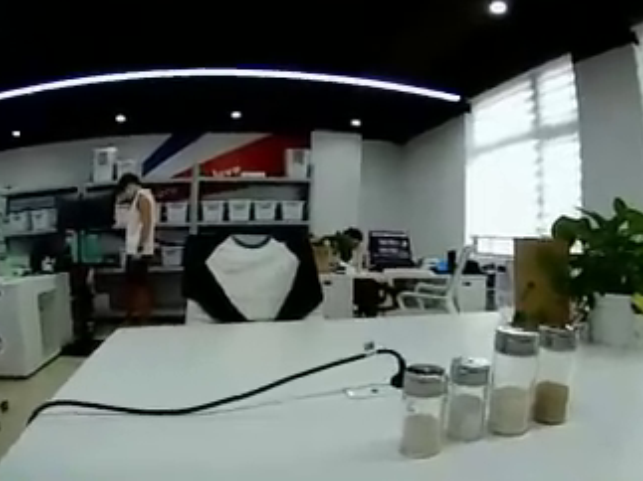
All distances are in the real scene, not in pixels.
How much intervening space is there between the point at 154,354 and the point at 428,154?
16.100ft

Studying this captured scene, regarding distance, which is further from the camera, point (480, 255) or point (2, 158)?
point (2, 158)

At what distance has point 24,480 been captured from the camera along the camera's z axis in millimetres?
278

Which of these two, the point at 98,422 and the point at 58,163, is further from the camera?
the point at 58,163

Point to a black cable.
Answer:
(217, 402)

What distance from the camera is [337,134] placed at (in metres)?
5.486

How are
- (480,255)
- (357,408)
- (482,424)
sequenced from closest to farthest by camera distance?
(482,424) → (357,408) → (480,255)

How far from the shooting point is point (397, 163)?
5.826 metres

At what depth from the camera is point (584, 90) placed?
2.613m

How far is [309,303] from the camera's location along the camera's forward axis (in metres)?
1.376

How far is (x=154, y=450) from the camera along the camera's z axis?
37.9 centimetres

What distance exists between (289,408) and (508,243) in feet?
11.774

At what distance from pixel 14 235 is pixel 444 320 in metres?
5.256

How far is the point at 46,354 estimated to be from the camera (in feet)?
9.442

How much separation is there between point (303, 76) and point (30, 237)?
3743 millimetres

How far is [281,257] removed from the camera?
1.417m

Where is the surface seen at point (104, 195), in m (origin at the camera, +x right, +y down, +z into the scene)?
(-1.988, -0.483, 3.497)

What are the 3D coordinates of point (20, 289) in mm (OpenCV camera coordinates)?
(-2237, 245, 2520)
